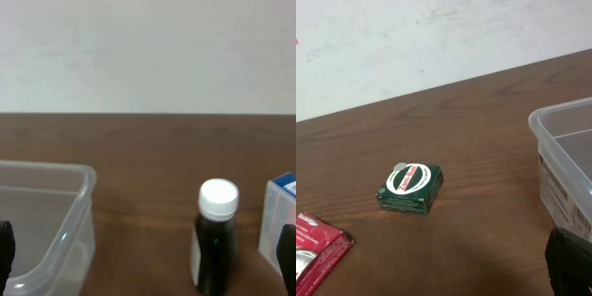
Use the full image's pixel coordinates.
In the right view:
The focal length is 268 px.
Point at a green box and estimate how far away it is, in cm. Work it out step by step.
Pixel: (410, 188)
Edges: (384, 184), (438, 190)
Size in pixels = sqrt((438 - 384)**2 + (190 - 184)**2) = 54 px
Real size ~ 6.6 cm
Depth = focal length * real size / size in pixels = 268 * 6.6 / 54 = 32.8 cm
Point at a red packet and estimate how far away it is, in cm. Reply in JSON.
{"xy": [312, 252], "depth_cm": 26.1}
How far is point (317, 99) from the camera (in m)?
0.609
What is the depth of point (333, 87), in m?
0.595
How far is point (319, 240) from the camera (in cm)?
27.2
